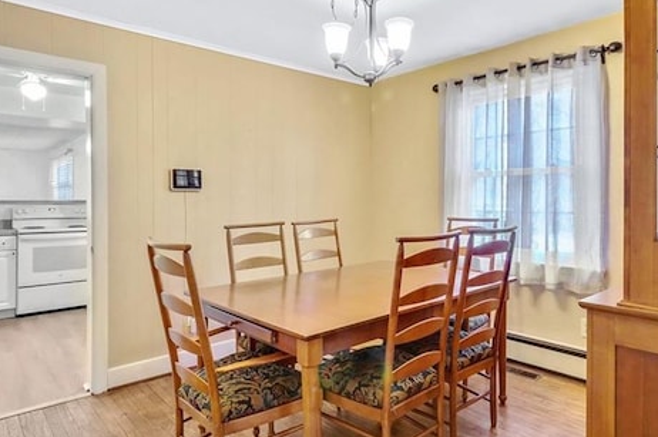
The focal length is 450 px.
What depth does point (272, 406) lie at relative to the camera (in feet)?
5.78

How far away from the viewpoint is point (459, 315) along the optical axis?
6.52ft

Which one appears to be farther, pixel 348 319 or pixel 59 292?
pixel 59 292

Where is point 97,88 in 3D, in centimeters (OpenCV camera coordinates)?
(-141, -79, 287)

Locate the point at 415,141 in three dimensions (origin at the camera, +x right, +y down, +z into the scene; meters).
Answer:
(0.77, -0.68, 3.95)

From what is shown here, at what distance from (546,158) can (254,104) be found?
2191mm

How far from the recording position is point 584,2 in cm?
254

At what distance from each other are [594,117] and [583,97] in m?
0.15

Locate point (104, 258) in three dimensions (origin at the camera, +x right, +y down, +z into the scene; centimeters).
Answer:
(-139, 25, 291)

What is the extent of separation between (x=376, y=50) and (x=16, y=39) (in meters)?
2.00

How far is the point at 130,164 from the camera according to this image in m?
3.02

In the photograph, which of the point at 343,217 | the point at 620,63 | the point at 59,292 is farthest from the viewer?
the point at 59,292

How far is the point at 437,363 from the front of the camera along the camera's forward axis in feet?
6.36

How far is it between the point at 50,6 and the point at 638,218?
311cm

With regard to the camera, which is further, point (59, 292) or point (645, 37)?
point (59, 292)

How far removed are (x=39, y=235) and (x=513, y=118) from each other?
4856 millimetres

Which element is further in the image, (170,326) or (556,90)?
(556,90)

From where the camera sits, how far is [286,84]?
3.79 metres

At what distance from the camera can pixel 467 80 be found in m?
3.41

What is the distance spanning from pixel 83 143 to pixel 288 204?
434 cm

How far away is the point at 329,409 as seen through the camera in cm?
264

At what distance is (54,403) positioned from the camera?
2.77m

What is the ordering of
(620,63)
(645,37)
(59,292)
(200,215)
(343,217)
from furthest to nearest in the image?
(59,292)
(343,217)
(200,215)
(620,63)
(645,37)
